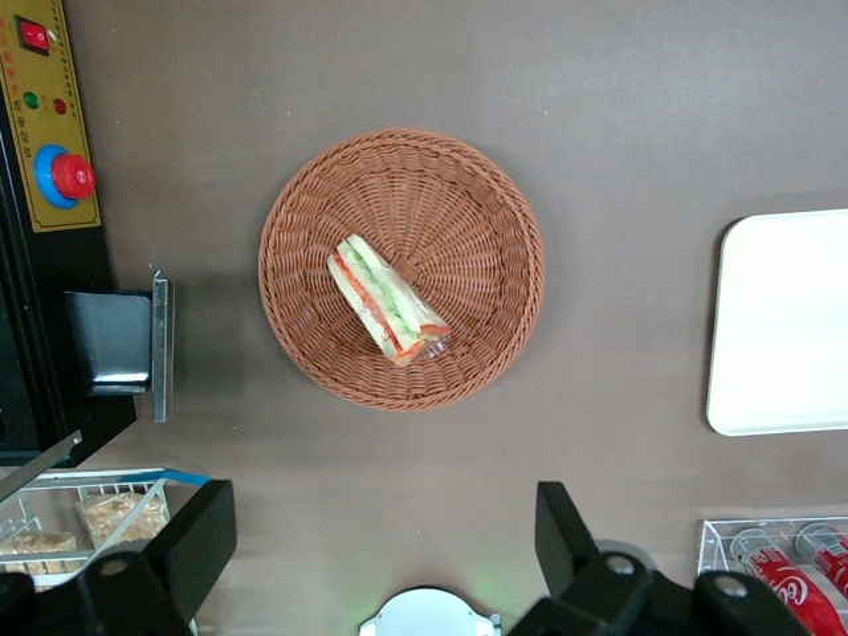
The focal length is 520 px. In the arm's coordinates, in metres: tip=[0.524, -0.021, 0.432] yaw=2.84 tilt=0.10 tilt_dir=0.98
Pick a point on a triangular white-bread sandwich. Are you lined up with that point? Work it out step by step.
Triangular white-bread sandwich: pixel (395, 317)
Spot straight below the gripper: (425, 273)
Gap right in the picture ≈ -0.026 m
Gap up in the picture ≈ -0.027 m
Picture right, in the arm's axes = (cos(yaw), sin(yaw)) = (cos(2.84), sin(2.84)) = (-0.955, 0.297)
Picture up, in the arm's axes = (-sin(yaw), cos(yaw)) = (-0.297, -0.955)
Move = gap right * picture right + gap up * picture up = -0.026 * (-0.955, 0.297) + (-0.027) * (-0.297, -0.955) = (0.033, 0.018) m
Target = tip + move = (0.524, -0.021) + (0.033, 0.018) = (0.557, -0.003) m
Length of the move = sqrt(0.033^2 + 0.018^2) = 0.038 m
Lined up (within 0.02 m)? 0.038 >= 0.02, so no
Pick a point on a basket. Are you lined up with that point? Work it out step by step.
Basket: pixel (422, 195)
Spot straight below the gripper: (425, 273)
Gap right in the picture ≈ -0.003 m
Gap up in the picture ≈ 0.083 m
Picture right, in the arm's axes = (cos(yaw), sin(yaw)) = (cos(2.84), sin(2.84)) = (-0.955, 0.297)
Picture up, in the arm's axes = (-sin(yaw), cos(yaw)) = (-0.297, -0.955)
Move = gap right * picture right + gap up * picture up = -0.003 * (-0.955, 0.297) + 0.083 * (-0.297, -0.955) = (-0.022, -0.080) m
Target = tip + move = (0.524, -0.021) + (-0.022, -0.080) = (0.502, -0.101) m
Length of the move = sqrt((-0.022)^2 + (-0.080)^2) = 0.083 m
Lined up (within 0.02 m)? 0.083 >= 0.02, so no
